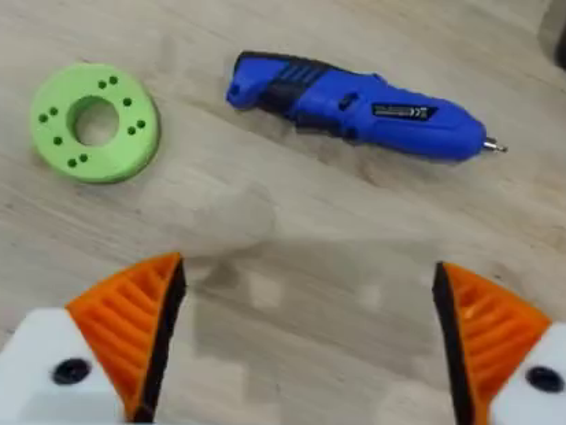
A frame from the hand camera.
- Estimate the green disc's real width, not how big it looks in the image.
- The green disc: about 9.0 cm.
- Give the true size of the bright blue stubby screwdriver along its longest axis.
- My estimate is 20.1 cm.
- Quick check: width of the bright blue stubby screwdriver?
- I'd estimate 5.2 cm.
